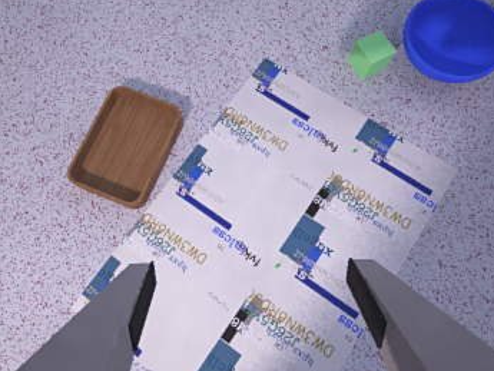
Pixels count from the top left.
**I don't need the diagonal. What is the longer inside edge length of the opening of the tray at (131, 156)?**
3.8 inches

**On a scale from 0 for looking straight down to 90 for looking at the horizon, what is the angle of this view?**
17 deg

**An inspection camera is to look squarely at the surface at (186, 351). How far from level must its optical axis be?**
90 deg

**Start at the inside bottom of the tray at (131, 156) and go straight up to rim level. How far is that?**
0.5 inches

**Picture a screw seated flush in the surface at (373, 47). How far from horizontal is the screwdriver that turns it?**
89 deg

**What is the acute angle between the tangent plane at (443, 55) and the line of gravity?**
90 deg

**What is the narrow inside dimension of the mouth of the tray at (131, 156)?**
2.7 inches

